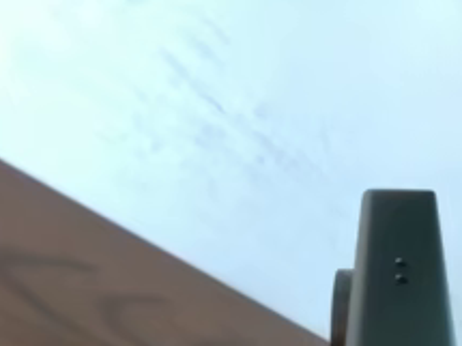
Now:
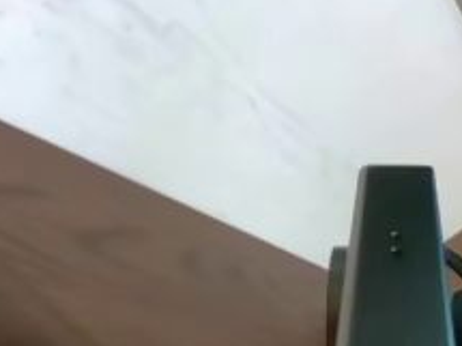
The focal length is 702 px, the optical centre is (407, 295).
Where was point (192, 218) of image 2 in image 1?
[294, 331]
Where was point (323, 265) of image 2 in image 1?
out of view
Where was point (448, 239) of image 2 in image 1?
out of view
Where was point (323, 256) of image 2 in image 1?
out of view
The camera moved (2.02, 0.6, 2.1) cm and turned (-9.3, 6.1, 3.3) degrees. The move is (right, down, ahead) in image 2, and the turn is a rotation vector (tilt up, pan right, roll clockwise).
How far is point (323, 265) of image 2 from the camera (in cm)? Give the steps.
In image 1: out of view, so can't triangulate
Depth ~ 106.5 cm
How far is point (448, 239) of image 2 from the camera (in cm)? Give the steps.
In image 1: out of view, so can't triangulate
Depth ~ 117.8 cm
